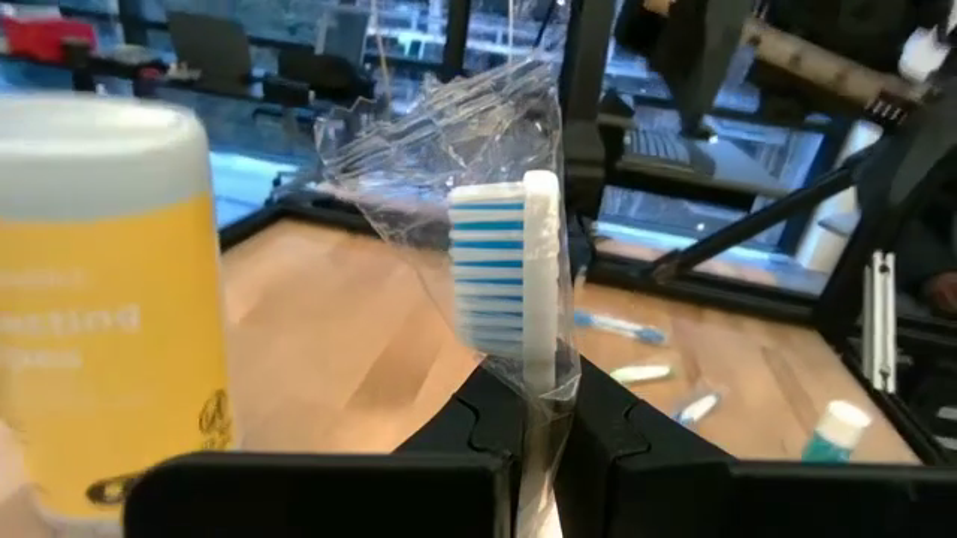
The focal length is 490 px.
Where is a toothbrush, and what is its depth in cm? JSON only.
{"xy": [503, 214], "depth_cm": 8.4}
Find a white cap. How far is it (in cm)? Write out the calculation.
Location: (845, 420)
Opposite edges: (833, 443), (853, 406)
Size in the image = sqrt((853 - 833)^2 + (443 - 406)^2) = 42 px
Real size: about 2.6 cm
Distance = focal length * real size / size in the image = 490 * 2.6 / 42 = 30.3 cm
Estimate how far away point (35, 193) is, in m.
0.176
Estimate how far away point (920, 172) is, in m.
0.173
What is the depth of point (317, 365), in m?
0.415
